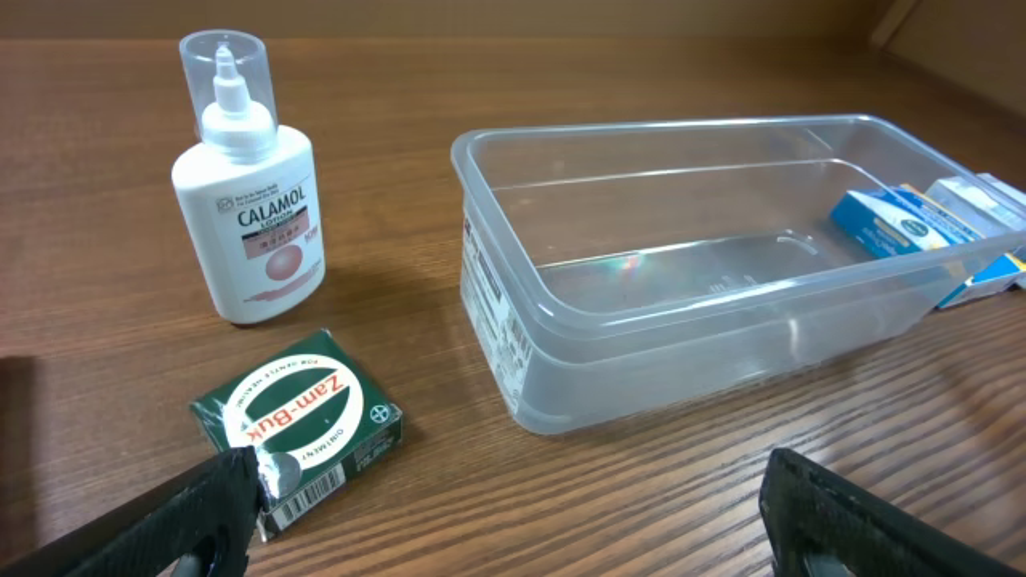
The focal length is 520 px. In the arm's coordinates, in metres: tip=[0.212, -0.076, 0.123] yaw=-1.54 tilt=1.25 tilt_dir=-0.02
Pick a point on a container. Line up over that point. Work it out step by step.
Container: pixel (667, 281)
Spot straight below the gripper: below the picture
Gap right in the picture ≈ 0.124 m
Gap up in the picture ≈ 0.209 m
Picture right, in the arm's axes = (cos(yaw), sin(yaw)) = (cos(-1.54), sin(-1.54)) = (0.031, -1.000)
Picture up, in the arm's axes = (-sin(yaw), cos(yaw)) = (1.000, 0.031)
Move = gap right · picture right + gap up · picture up = 0.124 · (0.031, -1.000) + 0.209 · (1.000, 0.031) = (0.213, -0.118) m
New position = tip + move = (0.212, -0.076) + (0.213, -0.118) = (0.425, -0.194) m
Length of the move = √(0.213² + (-0.118)²) = 0.244 m
Lined up before moving (within 0.02 m)? 0.244 ≥ 0.02, so no
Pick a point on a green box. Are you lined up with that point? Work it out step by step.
Green box: pixel (305, 409)
Spot straight below the gripper: below the picture
Gap right in the picture ≈ -0.072 m
Gap up in the picture ≈ 0.073 m
Picture right, in the arm's axes = (cos(yaw), sin(yaw)) = (cos(-1.54), sin(-1.54)) = (0.031, -1.000)
Picture up, in the arm's axes = (-sin(yaw), cos(yaw)) = (1.000, 0.031)
Move = gap right · picture right + gap up · picture up = -0.072 · (0.031, -1.000) + 0.073 · (1.000, 0.031) = (0.071, 0.074) m
New position = tip + move = (0.212, -0.076) + (0.071, 0.074) = (0.283, -0.002) m
Length of the move = √(0.071² + 0.074²) = 0.103 m
Lined up (within 0.02 m)? 0.103 ≥ 0.02, so no
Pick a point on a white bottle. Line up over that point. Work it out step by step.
White bottle: pixel (244, 178)
Spot straight below the gripper: below the picture
Gap right in the picture ≈ -0.108 m
Gap up in the picture ≈ 0.140 m
Picture right, in the arm's axes = (cos(yaw), sin(yaw)) = (cos(-1.54), sin(-1.54)) = (0.031, -1.000)
Picture up, in the arm's axes = (-sin(yaw), cos(yaw)) = (1.000, 0.031)
Move = gap right · picture right + gap up · picture up = -0.108 · (0.031, -1.000) + 0.140 · (1.000, 0.031) = (0.137, 0.112) m
New position = tip + move = (0.212, -0.076) + (0.137, 0.112) = (0.349, 0.036) m
Length of the move = √(0.137² + 0.112²) = 0.177 m
Lined up before moving (within 0.02 m)? 0.177 ≥ 0.02, so no
